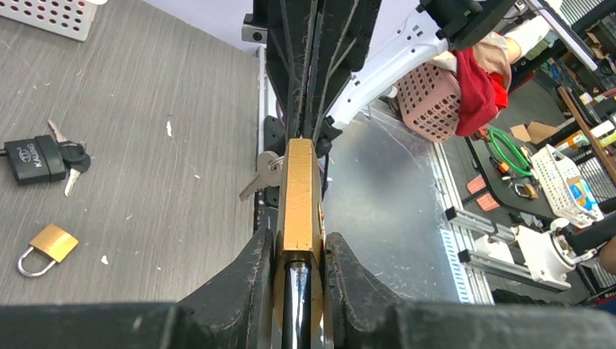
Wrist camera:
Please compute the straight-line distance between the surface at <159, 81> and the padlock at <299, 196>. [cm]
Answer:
approx. 59.5 centimetres
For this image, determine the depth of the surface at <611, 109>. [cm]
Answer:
approx. 280.7 centimetres
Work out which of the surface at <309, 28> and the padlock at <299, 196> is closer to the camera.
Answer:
the padlock at <299, 196>
